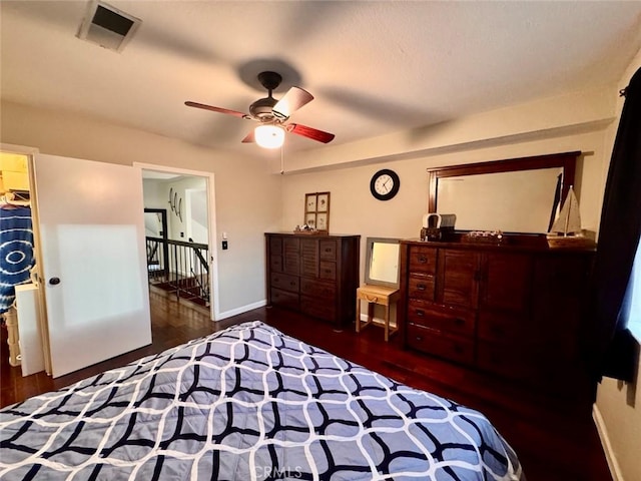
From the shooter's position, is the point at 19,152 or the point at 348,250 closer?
the point at 19,152

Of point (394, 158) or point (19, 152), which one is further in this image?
point (394, 158)

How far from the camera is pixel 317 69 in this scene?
176 cm

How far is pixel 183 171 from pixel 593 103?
3.99m

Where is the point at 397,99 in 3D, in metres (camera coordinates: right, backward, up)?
(0.64, -2.20, 1.17)

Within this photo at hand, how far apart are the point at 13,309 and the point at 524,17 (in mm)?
4634

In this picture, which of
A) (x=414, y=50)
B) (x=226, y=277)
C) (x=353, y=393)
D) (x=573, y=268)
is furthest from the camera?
(x=226, y=277)

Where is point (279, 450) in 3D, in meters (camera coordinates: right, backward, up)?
(-0.15, -0.97, -0.78)

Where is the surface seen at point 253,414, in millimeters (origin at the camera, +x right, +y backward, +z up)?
(-287, -1137, -750)

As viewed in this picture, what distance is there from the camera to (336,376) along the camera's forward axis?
1421 mm

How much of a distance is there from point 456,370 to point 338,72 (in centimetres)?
276

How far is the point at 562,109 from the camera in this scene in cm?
209

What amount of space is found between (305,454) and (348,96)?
2.31 meters

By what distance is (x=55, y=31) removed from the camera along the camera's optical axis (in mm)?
1409

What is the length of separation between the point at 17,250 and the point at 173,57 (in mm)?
3356

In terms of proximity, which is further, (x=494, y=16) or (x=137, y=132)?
(x=137, y=132)

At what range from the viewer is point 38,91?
2.02 metres

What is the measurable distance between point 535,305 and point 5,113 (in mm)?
4633

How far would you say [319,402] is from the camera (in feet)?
4.01

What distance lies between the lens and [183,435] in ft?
3.33

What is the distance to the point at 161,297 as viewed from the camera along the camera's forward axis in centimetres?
482

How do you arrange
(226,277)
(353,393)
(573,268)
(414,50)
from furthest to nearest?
(226,277) → (573,268) → (414,50) → (353,393)

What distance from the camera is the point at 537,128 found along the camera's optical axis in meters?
2.21
